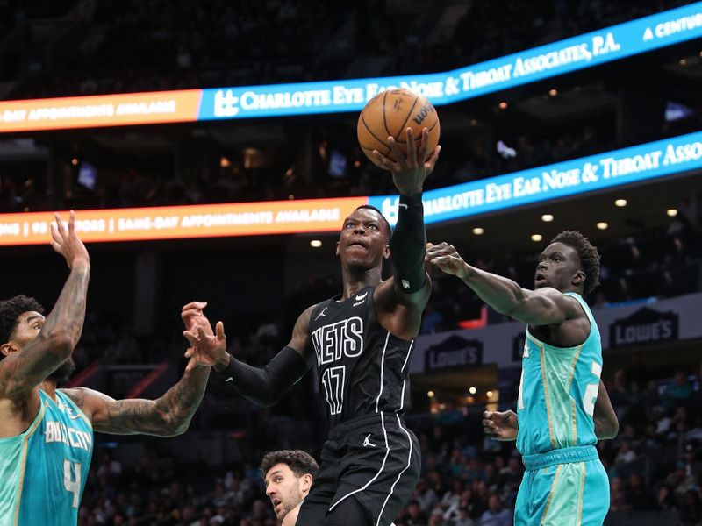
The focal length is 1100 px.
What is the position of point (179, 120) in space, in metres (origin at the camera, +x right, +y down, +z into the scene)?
(-4.78, -3.97, 30.70)

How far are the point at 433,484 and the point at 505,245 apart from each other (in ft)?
48.8

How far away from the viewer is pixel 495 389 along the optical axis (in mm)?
28281

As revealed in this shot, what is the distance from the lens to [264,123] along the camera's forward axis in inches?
1219

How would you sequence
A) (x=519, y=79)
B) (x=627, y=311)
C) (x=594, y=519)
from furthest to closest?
(x=519, y=79), (x=627, y=311), (x=594, y=519)

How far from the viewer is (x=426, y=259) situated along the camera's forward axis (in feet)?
17.8

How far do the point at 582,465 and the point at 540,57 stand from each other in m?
22.3

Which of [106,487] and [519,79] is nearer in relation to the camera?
[106,487]

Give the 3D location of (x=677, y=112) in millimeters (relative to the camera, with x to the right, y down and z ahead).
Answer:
(8141, -3748, 27438)

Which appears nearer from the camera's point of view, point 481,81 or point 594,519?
point 594,519

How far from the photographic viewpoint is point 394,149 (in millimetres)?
4992

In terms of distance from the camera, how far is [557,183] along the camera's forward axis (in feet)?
85.7

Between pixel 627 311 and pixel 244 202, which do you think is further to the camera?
pixel 244 202

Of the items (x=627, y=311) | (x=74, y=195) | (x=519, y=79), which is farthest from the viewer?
(x=74, y=195)

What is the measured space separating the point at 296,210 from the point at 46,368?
24569 millimetres

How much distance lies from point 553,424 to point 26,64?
34142mm

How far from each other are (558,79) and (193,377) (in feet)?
73.6

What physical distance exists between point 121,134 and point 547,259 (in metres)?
30.1

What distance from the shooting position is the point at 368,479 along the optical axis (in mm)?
5113

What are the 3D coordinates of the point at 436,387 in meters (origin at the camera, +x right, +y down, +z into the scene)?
(2.25, 3.29, 29.02)

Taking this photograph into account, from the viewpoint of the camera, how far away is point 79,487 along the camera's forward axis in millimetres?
5609

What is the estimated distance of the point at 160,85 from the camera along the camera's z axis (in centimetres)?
3138

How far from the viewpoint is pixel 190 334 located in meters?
5.67
